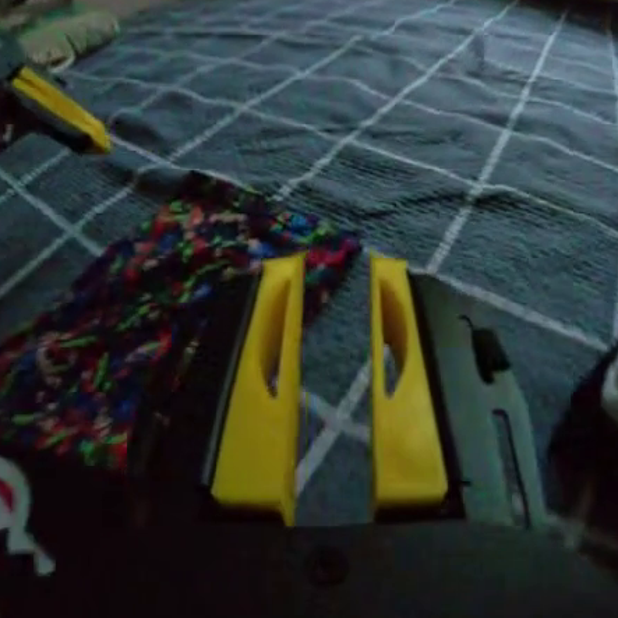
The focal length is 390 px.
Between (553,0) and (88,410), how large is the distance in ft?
5.871

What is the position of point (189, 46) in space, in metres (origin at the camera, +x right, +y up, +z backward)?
(-0.292, 0.588, -0.756)

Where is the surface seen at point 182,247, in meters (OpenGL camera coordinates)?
(-0.119, 0.055, -0.355)

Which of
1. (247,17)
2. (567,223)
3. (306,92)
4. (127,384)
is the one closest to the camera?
(127,384)

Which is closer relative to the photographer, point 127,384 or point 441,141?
point 127,384

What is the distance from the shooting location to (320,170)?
43.4 cm

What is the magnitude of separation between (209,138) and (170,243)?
21.1cm

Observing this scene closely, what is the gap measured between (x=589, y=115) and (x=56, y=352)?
78.6 centimetres

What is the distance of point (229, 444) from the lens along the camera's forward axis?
0.234ft

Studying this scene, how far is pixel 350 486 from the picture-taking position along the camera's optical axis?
240 mm

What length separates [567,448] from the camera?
0.754 feet

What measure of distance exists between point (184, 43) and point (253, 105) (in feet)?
1.463

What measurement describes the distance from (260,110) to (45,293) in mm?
380

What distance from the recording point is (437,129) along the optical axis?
0.483 m

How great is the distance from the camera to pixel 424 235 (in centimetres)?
36.6

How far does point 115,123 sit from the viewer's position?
54.2 cm

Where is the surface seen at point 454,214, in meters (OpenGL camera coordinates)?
(0.150, 0.098, -0.380)

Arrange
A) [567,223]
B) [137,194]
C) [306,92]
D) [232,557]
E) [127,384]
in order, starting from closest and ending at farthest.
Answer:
[232,557] < [127,384] < [567,223] < [137,194] < [306,92]

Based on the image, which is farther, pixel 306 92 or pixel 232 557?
pixel 306 92

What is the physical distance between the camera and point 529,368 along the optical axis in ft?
0.887

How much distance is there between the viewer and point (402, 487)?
0.207ft

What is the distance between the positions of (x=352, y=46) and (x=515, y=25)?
1.810 ft

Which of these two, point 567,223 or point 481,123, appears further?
point 481,123
